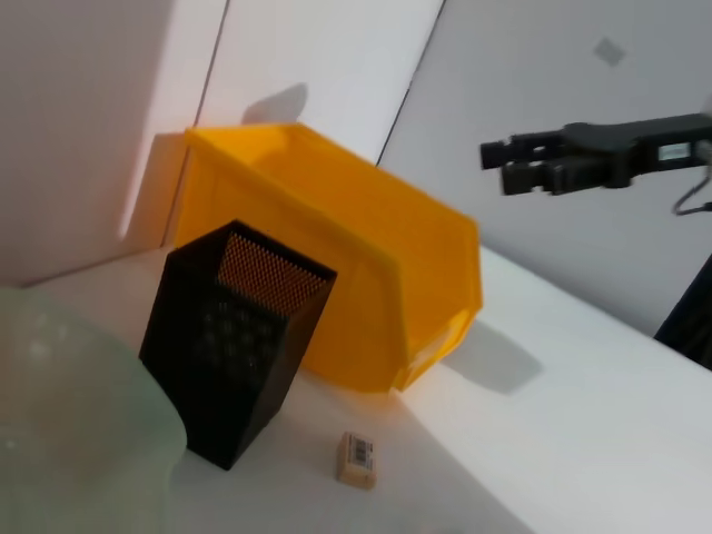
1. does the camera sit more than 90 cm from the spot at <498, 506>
No
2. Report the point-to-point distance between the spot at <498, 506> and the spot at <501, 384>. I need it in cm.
14.9 cm
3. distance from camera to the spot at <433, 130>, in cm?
87.1 cm
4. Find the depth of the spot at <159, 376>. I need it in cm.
37.3 cm
